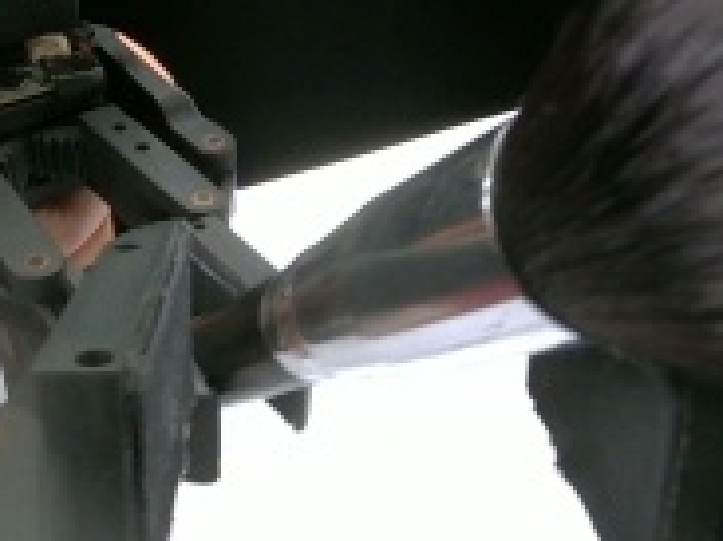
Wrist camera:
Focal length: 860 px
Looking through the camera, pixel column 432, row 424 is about 12 inches away.
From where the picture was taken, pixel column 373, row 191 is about 19 inches away.
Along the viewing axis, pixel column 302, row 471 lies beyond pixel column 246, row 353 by 6 inches.
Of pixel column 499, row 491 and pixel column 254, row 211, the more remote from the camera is pixel column 254, row 211.
